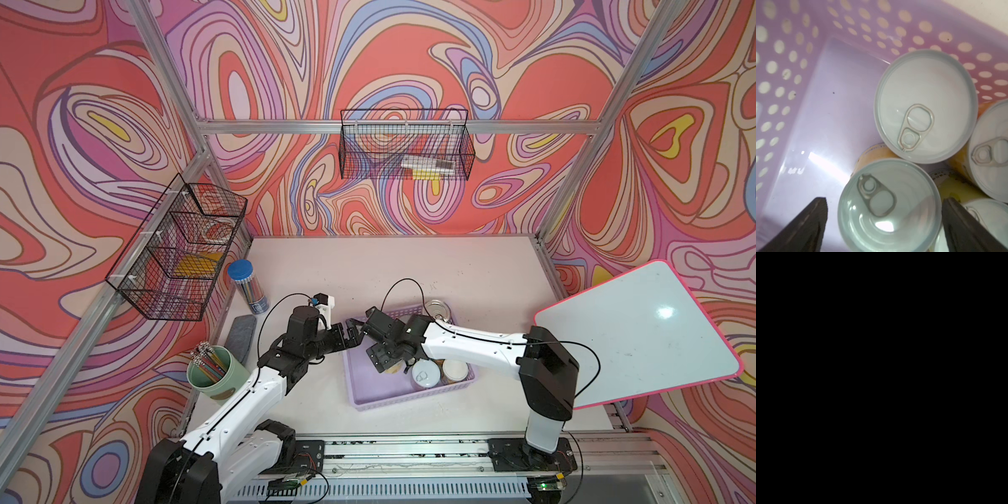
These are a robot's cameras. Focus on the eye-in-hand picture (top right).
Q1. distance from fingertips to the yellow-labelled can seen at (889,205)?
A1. Approx. 0.006 m

